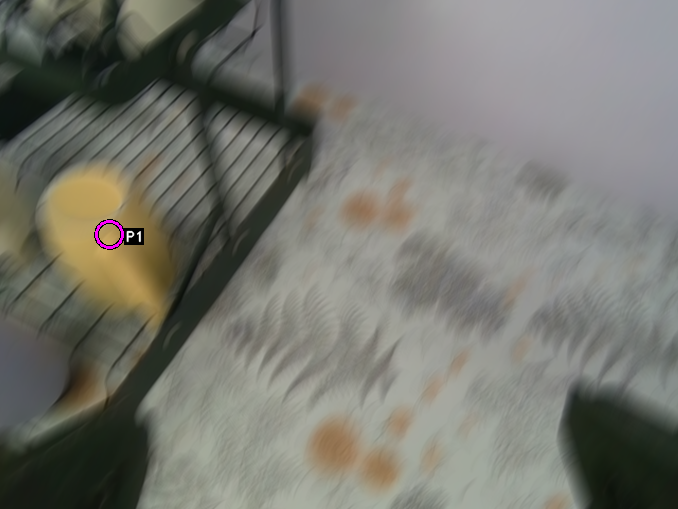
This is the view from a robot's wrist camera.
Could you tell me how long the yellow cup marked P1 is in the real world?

4.8 inches

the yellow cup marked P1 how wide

3.1 inches

